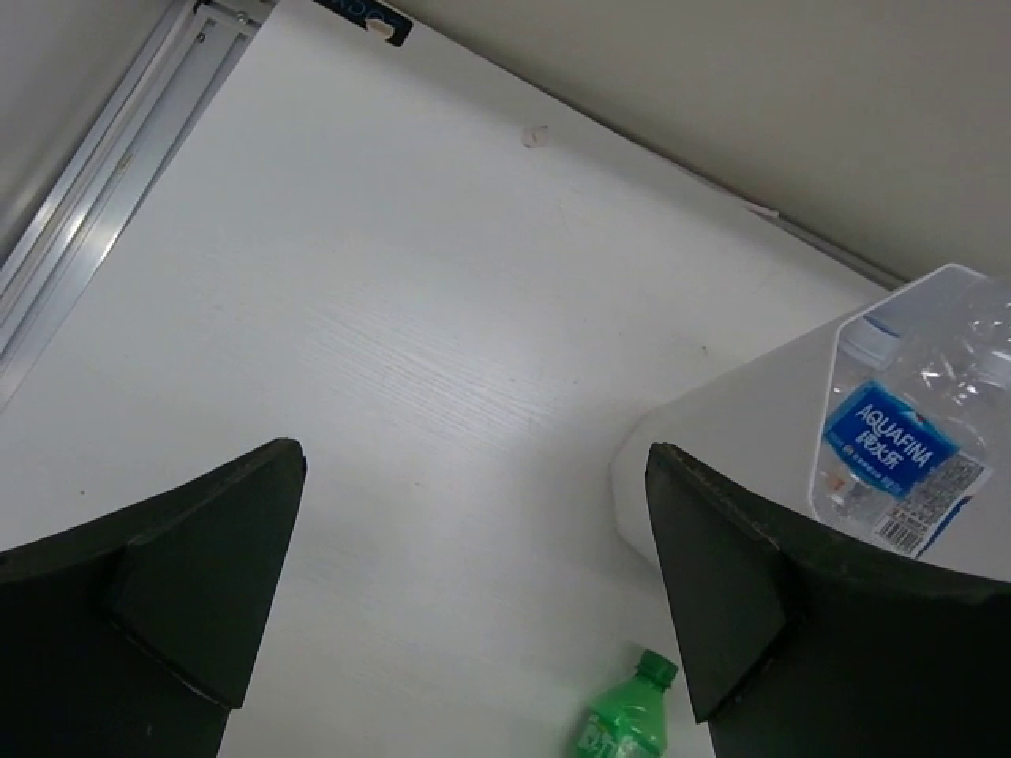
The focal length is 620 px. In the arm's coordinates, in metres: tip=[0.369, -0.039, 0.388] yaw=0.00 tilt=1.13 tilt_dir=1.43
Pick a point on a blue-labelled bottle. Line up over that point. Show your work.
Blue-labelled bottle: pixel (910, 435)
Going straight down, the gripper lands at: (361, 506)
Gap right in the picture ≈ 0.260 m
Gap up in the picture ≈ 0.030 m
Picture right, in the arm's axes = (cos(yaw), sin(yaw)) = (cos(0.00), sin(0.00)) = (1.000, 0.000)
Picture up, in the arm's axes = (-sin(yaw), cos(yaw)) = (0.000, 1.000)
Move = gap right × picture right + gap up × picture up = 0.260 × (1.000, 0.000) + 0.030 × (0.000, 1.000) = (0.260, 0.030) m
New position = tip + move = (0.369, -0.039) + (0.260, 0.030) = (0.629, -0.009) m
Distance to move = √(0.260² + 0.030²) = 0.262 m
Lined up to begin with (within 0.02 m)? 0.262 ≥ 0.02, so no
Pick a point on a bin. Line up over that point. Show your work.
Bin: pixel (743, 420)
Going straight down, the gripper lands at: (361, 506)
Gap right in the picture ≈ 0.198 m
Gap up in the picture ≈ 0.044 m
Picture right, in the arm's axes = (cos(yaw), sin(yaw)) = (cos(0.00), sin(0.00)) = (1.000, 0.000)
Picture up, in the arm's axes = (-sin(yaw), cos(yaw)) = (0.000, 1.000)
Move = gap right × picture right + gap up × picture up = 0.198 × (1.000, 0.000) + 0.044 × (0.000, 1.000) = (0.198, 0.044) m
New position = tip + move = (0.369, -0.039) + (0.198, 0.044) = (0.567, 0.005) m
Distance to move = √(0.198² + 0.044²) = 0.203 m
Lined up to begin with (within 0.02 m)? 0.203 ≥ 0.02, so no
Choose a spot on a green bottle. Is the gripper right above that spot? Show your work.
Green bottle: pixel (627, 719)
Going straight down, the gripper lands at: (361, 506)
Gap right in the picture ≈ 0.204 m
Gap up in the picture ≈ -0.160 m
Picture right, in the arm's axes = (cos(yaw), sin(yaw)) = (cos(0.00), sin(0.00)) = (1.000, 0.000)
Picture up, in the arm's axes = (-sin(yaw), cos(yaw)) = (0.000, 1.000)
Move = gap right × picture right + gap up × picture up = 0.204 × (1.000, 0.000) + (-0.160) × (0.000, 1.000) = (0.204, -0.160) m
New position = tip + move = (0.369, -0.039) + (0.204, -0.160) = (0.573, -0.199) m
Distance to move = √(0.204² + (-0.160)²) = 0.259 m
Lined up (within 0.02 m)? 0.259 ≥ 0.02, so no
